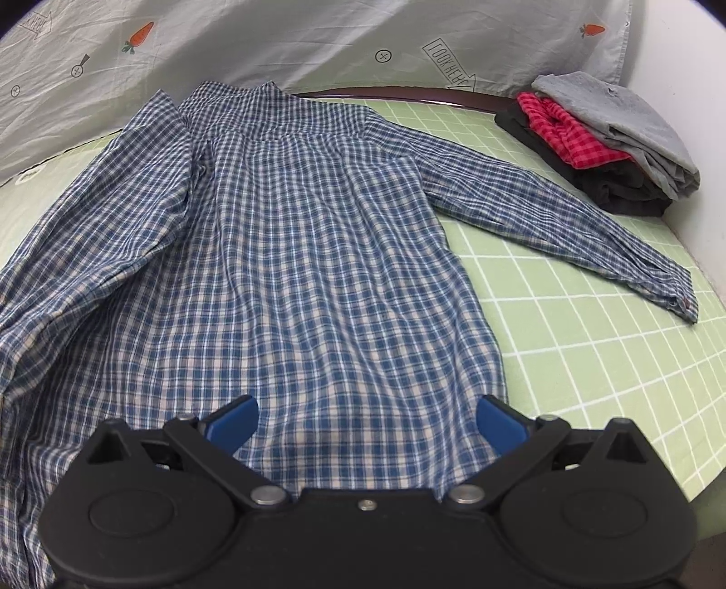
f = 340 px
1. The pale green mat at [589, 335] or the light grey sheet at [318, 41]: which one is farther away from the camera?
light grey sheet
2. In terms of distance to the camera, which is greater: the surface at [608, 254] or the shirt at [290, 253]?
surface at [608, 254]
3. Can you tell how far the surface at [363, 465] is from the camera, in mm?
160
